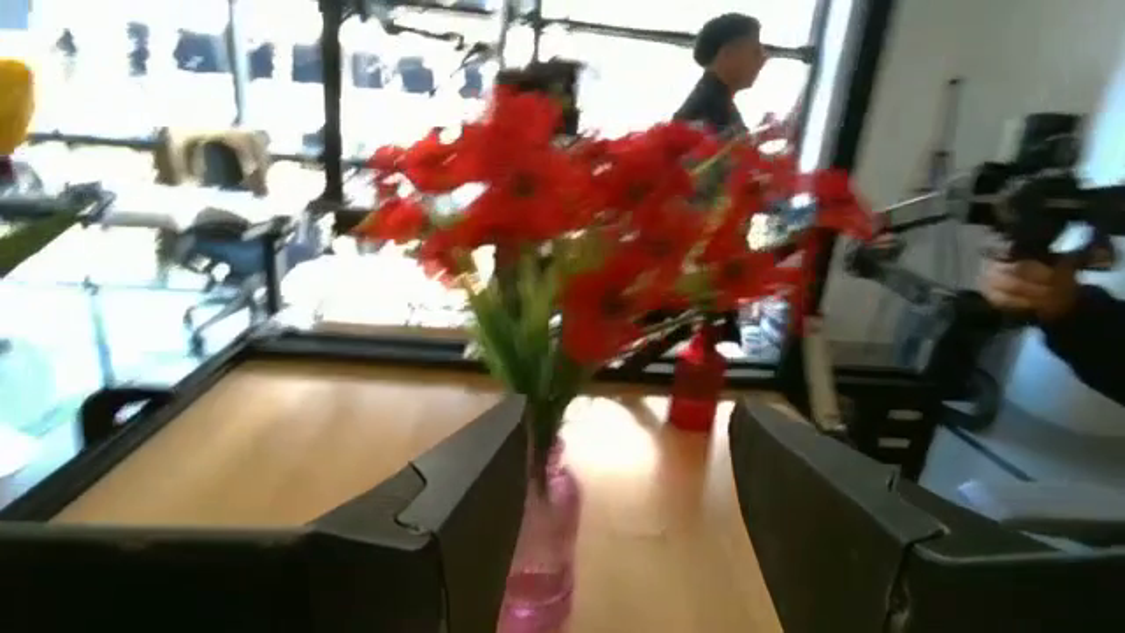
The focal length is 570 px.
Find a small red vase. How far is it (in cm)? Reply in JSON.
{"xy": [700, 363], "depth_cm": 67.2}
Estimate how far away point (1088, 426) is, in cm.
287.5
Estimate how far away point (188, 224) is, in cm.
182.8
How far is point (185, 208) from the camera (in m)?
1.893
